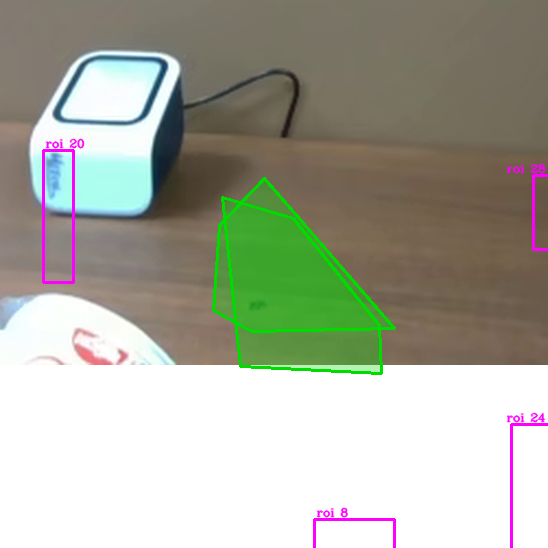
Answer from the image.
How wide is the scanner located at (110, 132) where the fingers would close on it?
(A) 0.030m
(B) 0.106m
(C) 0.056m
B
